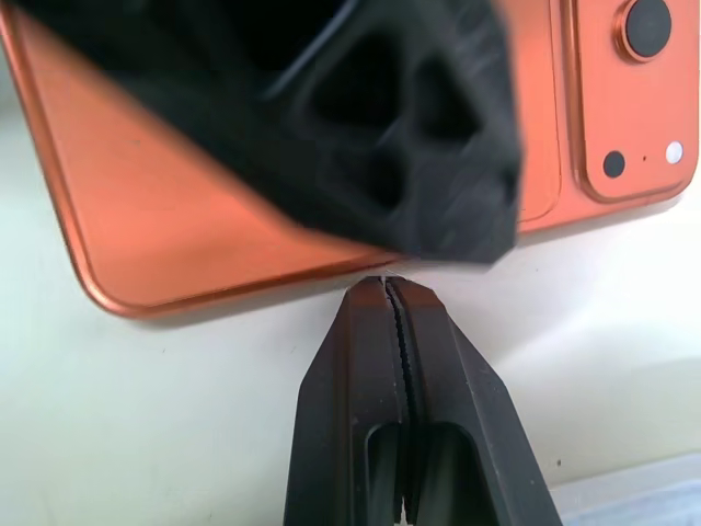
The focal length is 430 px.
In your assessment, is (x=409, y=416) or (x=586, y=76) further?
(x=586, y=76)

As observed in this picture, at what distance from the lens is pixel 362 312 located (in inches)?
2.97

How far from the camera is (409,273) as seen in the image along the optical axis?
103mm

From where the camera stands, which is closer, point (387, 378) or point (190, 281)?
point (387, 378)

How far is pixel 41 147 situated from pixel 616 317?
13.8 centimetres

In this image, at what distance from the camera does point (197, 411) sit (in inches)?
3.65

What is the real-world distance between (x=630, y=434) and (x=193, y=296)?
11.0cm

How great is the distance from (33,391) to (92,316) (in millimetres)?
19

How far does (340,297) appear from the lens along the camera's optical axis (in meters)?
0.100

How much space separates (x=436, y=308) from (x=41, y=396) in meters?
0.083

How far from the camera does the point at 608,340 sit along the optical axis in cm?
11.0

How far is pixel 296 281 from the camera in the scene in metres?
0.104

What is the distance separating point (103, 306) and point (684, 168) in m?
0.145

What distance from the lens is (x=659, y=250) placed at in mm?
116

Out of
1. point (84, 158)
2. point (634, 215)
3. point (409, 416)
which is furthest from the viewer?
point (634, 215)

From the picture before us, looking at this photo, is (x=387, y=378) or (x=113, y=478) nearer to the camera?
(x=387, y=378)

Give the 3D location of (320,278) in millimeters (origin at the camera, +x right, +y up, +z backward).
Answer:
(-5, -4, -96)

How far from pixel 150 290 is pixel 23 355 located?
3.1 centimetres

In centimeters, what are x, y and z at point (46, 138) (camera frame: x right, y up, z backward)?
(-5.7, 2.4, -8.1)

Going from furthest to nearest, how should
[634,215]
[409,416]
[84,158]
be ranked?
[634,215] → [84,158] → [409,416]

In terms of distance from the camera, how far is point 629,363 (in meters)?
0.110

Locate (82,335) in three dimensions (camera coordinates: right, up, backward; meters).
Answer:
(-0.055, -0.015, -0.090)

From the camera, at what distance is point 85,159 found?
0.271ft
